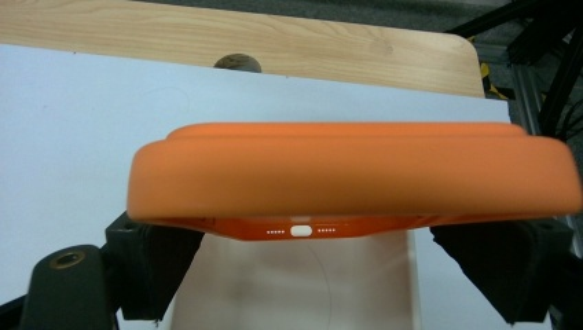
Depth comparison of the surface at (304, 315) and the orange phone case located at (351, 182): the farther is the surface at (304, 315).
Of the surface at (480, 173) and the surface at (426, 25), the shallower in depth is the surface at (480, 173).
The image puts the surface at (281, 98) at a depth of 26.4 centimeters.
Out of the surface at (536, 249) and the surface at (436, 41), closest to the camera is the surface at (536, 249).
